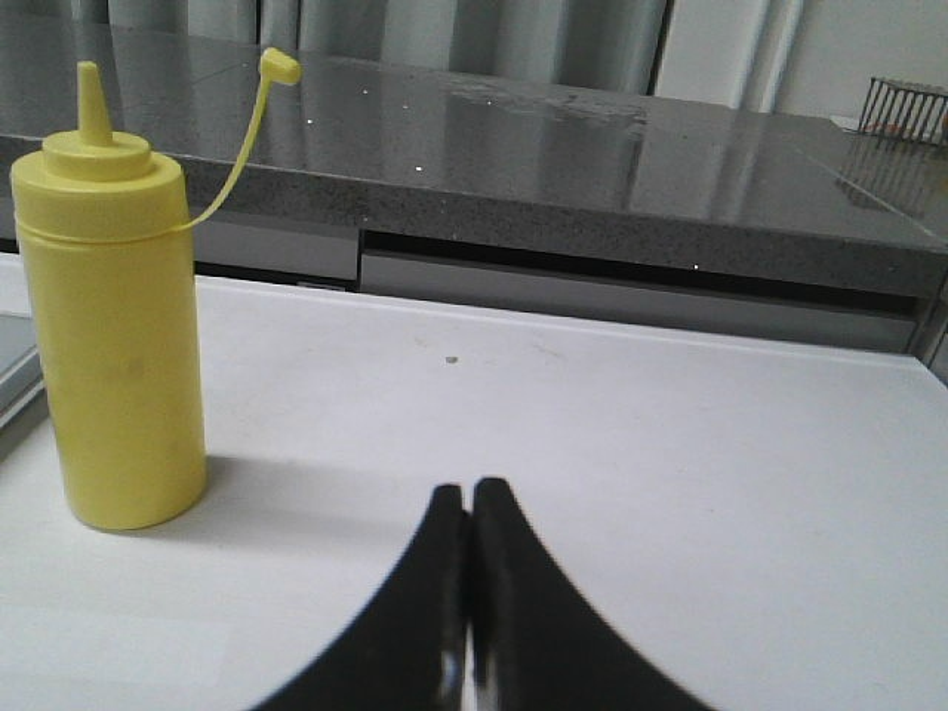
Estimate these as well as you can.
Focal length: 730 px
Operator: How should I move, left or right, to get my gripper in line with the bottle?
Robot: left
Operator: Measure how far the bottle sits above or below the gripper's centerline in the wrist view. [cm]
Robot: up 2.3
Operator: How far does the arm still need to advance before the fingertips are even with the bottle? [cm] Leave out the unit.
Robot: 17.0
